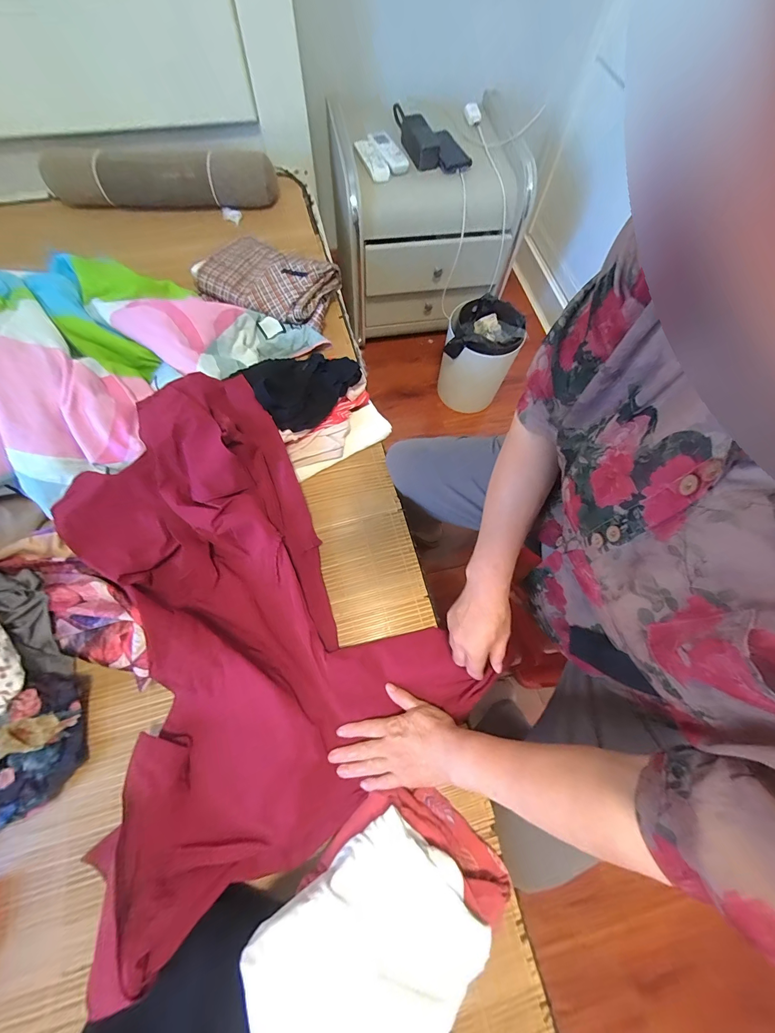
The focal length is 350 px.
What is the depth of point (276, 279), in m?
0.67
